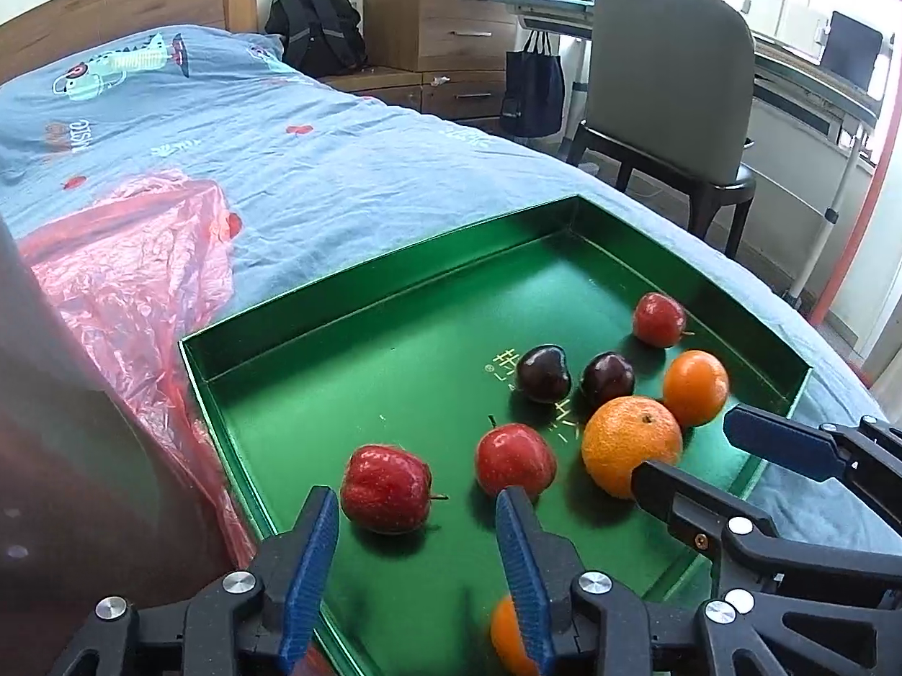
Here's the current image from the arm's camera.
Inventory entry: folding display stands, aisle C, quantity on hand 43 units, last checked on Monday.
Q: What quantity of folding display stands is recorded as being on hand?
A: 43 units
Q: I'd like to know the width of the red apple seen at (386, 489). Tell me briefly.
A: roughly 3.5 cm
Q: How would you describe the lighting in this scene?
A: Bright indoor daylight
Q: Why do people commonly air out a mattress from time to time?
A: Airing out a mattress helps moisture and stale odours to escape.
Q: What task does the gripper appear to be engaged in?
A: It appears to be about to pick up or sort fruit in a tray.
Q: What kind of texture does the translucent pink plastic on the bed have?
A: The plastic has a crinkled, wrinkled texture.
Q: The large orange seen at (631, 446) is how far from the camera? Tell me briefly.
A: The large orange seen at (631, 446) sits about 16.0 cm away.
